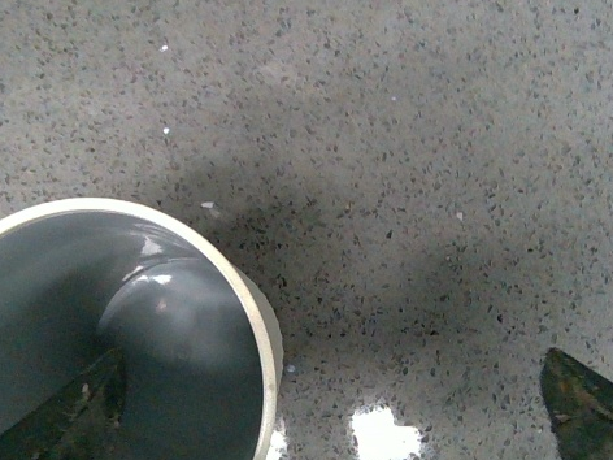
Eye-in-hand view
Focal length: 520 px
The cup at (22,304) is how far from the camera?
0.133 meters.

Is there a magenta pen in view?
No.

